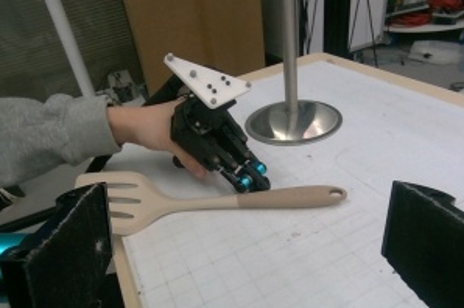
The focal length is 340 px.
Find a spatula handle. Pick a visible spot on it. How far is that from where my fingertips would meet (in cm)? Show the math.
Where the fingertips would meet: at (238, 206), depth ≈ 11.2 cm
Spatula handle: at (315, 196), depth ≈ 36.0 cm
Forward = object depth - fingertip depth = 36.0 - 11.2 = 24.8 cm
Right of the fingertips ≈ 10.2 cm
Down from the fingertips ≈ 0.5 cm
Total distance = √(forward² + right² + down²) = √(24.8² + 10.2² + 0.5²) = 26.8 cm
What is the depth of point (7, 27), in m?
2.279
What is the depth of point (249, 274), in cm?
30.9
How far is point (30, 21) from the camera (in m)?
2.304
